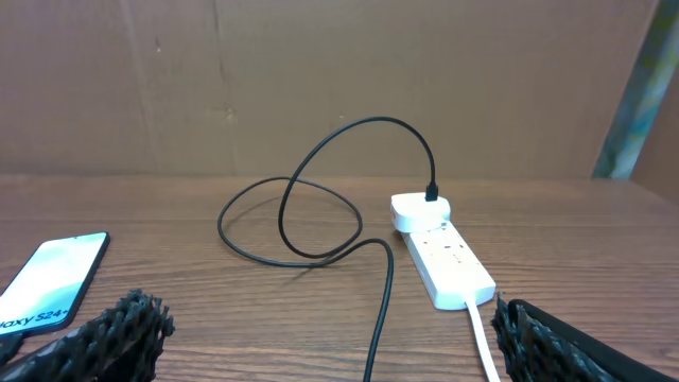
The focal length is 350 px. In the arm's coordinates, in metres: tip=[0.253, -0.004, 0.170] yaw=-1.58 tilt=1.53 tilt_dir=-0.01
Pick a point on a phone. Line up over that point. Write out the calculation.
Phone: at (44, 295)
Going straight down, the gripper lands: below the picture
Error right in the picture ≈ -0.293 m
Error up in the picture ≈ 0.187 m
Picture right, in the arm's axes = (cos(yaw), sin(yaw)) = (cos(-1.58), sin(-1.58)) = (-0.009, -1.000)
Picture up, in the arm's axes = (-sin(yaw), cos(yaw)) = (1.000, -0.009)
Move = error right × picture right + error up × picture up = -0.293 × (-0.009, -1.000) + 0.187 × (1.000, -0.009) = (0.190, 0.291) m
Goal = tip + move = (0.253, -0.004) + (0.190, 0.291) = (0.443, 0.287) m
Distance to move = √(0.190² + 0.291²) = 0.348 m
Lined up before the move (within 0.02 m)? 0.348 ≥ 0.02, so no
